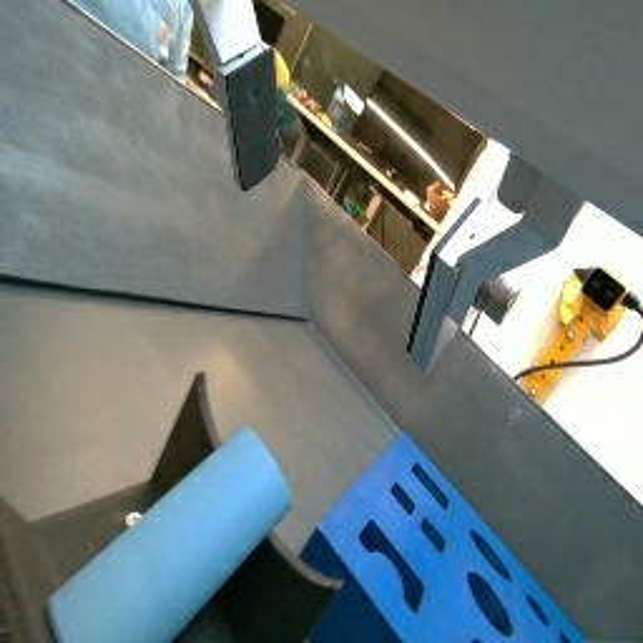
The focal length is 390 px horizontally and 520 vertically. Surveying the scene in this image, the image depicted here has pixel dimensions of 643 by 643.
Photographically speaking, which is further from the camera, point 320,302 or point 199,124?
point 320,302

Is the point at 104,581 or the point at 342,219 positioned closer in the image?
the point at 104,581

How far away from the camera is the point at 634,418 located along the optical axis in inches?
21.08

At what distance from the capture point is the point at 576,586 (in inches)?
19.03

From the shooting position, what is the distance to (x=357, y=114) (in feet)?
13.77

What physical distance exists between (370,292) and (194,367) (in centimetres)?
34.4

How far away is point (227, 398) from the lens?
0.38m

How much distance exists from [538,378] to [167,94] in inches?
23.00

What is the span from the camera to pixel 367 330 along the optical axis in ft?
2.09

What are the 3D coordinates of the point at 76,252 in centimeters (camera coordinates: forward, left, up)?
(34.1, 20.8, 4.5)

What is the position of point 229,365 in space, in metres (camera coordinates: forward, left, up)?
(0.421, 0.091, -0.036)

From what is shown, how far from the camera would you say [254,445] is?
0.653ft

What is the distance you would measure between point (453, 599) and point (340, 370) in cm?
34.7

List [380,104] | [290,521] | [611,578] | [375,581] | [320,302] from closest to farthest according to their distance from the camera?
[375,581] → [290,521] → [611,578] → [320,302] → [380,104]

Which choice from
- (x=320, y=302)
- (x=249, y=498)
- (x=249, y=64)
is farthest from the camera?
(x=320, y=302)

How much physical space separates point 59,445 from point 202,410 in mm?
91

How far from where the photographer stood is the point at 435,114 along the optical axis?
4.13 meters

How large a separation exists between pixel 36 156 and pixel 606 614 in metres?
0.70

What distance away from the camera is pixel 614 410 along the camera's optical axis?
55.2 centimetres

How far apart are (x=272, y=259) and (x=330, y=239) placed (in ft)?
0.43

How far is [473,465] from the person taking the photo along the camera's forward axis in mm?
551

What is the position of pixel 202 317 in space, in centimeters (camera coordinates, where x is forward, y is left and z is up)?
(45.5, 13.0, 0.3)

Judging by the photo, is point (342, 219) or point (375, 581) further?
point (342, 219)
